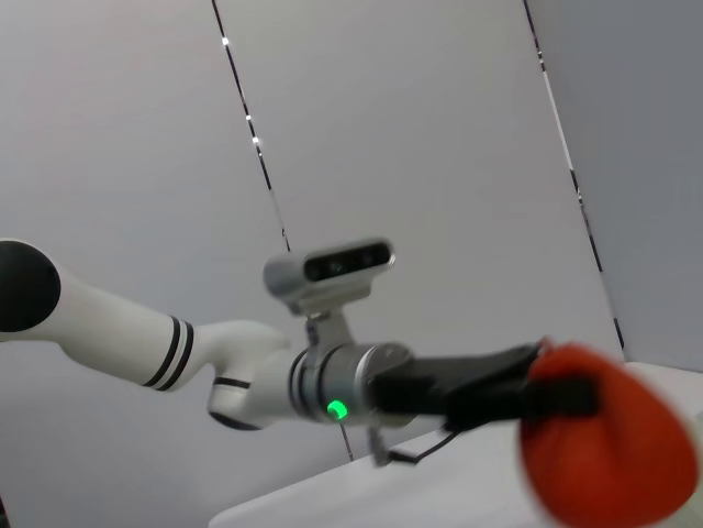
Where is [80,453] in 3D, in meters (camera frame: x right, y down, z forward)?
(-0.335, 0.226, 0.809)

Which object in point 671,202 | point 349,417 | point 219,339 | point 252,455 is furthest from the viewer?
point 252,455

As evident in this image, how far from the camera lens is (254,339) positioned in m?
0.616

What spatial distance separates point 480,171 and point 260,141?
11.49 inches

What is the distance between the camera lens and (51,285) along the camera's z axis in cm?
49.7

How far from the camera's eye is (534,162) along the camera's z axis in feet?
2.952

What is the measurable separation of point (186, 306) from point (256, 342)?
0.817ft

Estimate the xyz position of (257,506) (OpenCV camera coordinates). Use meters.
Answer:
(-0.120, 0.285, 0.794)

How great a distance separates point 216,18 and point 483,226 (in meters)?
0.431

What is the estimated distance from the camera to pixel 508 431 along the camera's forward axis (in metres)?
0.791

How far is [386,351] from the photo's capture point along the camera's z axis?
49.7 cm

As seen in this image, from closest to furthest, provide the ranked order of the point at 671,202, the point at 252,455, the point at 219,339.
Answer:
the point at 219,339 → the point at 671,202 → the point at 252,455

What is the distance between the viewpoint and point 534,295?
90.4 cm

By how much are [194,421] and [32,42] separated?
49.7cm

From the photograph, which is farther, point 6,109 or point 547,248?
point 547,248

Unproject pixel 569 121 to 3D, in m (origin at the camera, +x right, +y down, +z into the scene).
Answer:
(0.276, -0.189, 0.877)

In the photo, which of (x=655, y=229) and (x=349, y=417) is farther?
(x=655, y=229)

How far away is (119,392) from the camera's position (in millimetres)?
816

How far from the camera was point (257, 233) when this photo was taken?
2.772ft

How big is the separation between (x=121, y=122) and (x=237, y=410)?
41.3cm

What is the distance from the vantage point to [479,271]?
89.2 centimetres

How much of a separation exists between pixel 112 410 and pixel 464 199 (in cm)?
51.8

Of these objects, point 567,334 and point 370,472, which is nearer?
point 370,472
